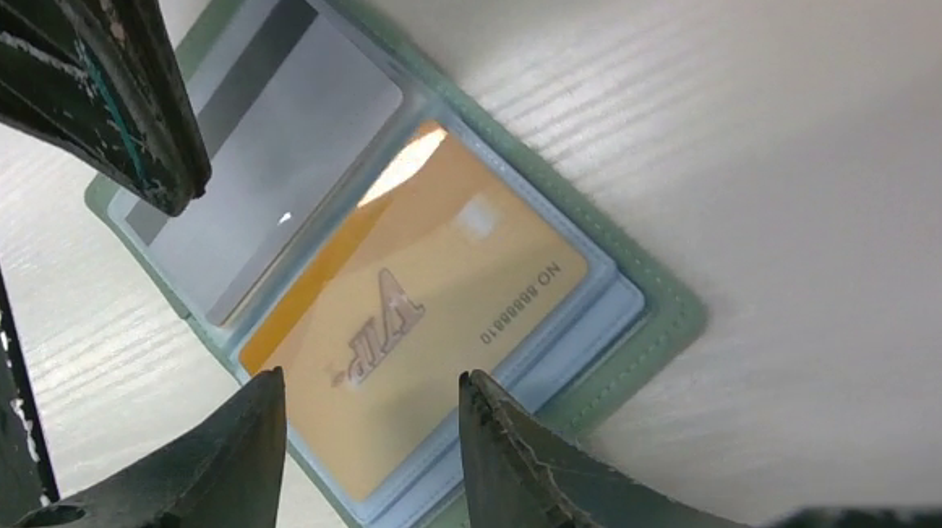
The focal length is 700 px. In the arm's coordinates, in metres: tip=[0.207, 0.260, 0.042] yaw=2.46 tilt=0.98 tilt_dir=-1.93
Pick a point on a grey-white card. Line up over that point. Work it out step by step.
Grey-white card: pixel (286, 140)
Going straight down, the gripper lands at: (417, 373)
Offset right in the picture ≈ -0.039 m
Offset up in the picture ≈ 0.062 m
Picture right, in the arm's axes = (cos(yaw), sin(yaw)) = (cos(2.46), sin(2.46)) = (-0.777, 0.630)
Picture up, in the arm's axes = (-sin(yaw), cos(yaw)) = (-0.630, -0.777)
Move = offset right · picture right + offset up · picture up = -0.039 · (-0.777, 0.630) + 0.062 · (-0.630, -0.777) = (-0.009, -0.073) m
New position = tip + move = (0.207, 0.260) + (-0.009, -0.073) = (0.198, 0.187) m
Length of the move = √((-0.009)² + (-0.073)²) = 0.074 m
Lined up before moving (within 0.02 m)? 0.074 ≥ 0.02, so no
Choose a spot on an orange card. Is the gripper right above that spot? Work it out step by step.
Orange card: pixel (423, 319)
Going straight down, the gripper lands at: (417, 373)
Offset right in the picture ≈ 0.002 m
Offset up in the picture ≈ 0.013 m
Picture right, in the arm's axes = (cos(yaw), sin(yaw)) = (cos(2.46), sin(2.46)) = (-0.777, 0.630)
Picture up, in the arm's axes = (-sin(yaw), cos(yaw)) = (-0.630, -0.777)
Move = offset right · picture right + offset up · picture up = 0.002 · (-0.777, 0.630) + 0.013 · (-0.630, -0.777) = (-0.010, -0.009) m
New position = tip + move = (0.207, 0.260) + (-0.010, -0.009) = (0.197, 0.251) m
Length of the move = √((-0.010)² + (-0.009)²) = 0.013 m
Lined up (within 0.02 m)? 0.013 < 0.02, so yes
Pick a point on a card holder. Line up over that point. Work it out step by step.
Card holder: pixel (505, 159)
Going straight down, the gripper lands at: (417, 373)
Offset right in the picture ≈ 0.022 m
Offset up in the picture ≈ 0.051 m
Picture right, in the arm's axes = (cos(yaw), sin(yaw)) = (cos(2.46), sin(2.46)) = (-0.777, 0.630)
Picture up, in the arm's axes = (-sin(yaw), cos(yaw)) = (-0.630, -0.777)
Move = offset right · picture right + offset up · picture up = 0.022 · (-0.777, 0.630) + 0.051 · (-0.630, -0.777) = (-0.049, -0.026) m
New position = tip + move = (0.207, 0.260) + (-0.049, -0.026) = (0.158, 0.234) m
Length of the move = √((-0.049)² + (-0.026)²) = 0.055 m
Lined up before moving (within 0.02 m)? 0.055 ≥ 0.02, so no
